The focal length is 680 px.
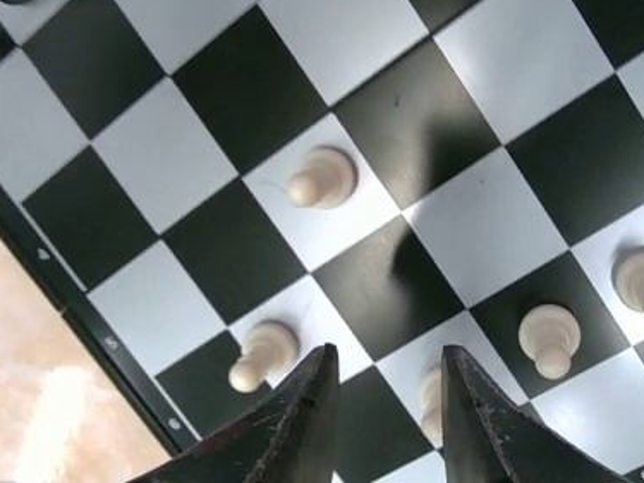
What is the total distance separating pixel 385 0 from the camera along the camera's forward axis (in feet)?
0.54

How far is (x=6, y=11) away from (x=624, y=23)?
16.2cm

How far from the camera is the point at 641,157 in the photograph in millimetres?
156

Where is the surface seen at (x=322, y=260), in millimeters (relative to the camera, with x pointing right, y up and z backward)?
(0, -5, -187)

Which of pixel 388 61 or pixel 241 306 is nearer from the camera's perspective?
pixel 388 61

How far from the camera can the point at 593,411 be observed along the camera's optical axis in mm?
175

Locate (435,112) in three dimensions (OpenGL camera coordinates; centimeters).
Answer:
(2.9, 3.2, -16.8)

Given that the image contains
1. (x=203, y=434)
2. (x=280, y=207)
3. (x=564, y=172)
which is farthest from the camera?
(x=203, y=434)

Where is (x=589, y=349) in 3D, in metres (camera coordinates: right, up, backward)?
(0.071, -0.029, -0.171)

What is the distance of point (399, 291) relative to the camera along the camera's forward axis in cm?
18.2

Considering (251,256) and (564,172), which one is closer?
(564,172)

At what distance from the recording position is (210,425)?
0.21m

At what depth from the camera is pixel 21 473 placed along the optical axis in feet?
0.85

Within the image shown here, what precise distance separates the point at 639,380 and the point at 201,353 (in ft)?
0.41

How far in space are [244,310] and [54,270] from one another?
6.1cm

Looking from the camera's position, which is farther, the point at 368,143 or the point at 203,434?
the point at 203,434

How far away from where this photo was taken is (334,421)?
0.14m

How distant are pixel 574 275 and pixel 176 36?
121 mm

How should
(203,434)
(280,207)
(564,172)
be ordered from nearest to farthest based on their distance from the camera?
(564,172), (280,207), (203,434)

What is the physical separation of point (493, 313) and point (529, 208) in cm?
3.0

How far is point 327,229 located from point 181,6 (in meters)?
0.07

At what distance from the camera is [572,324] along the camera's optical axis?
166mm

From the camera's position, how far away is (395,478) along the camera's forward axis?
19.7 cm
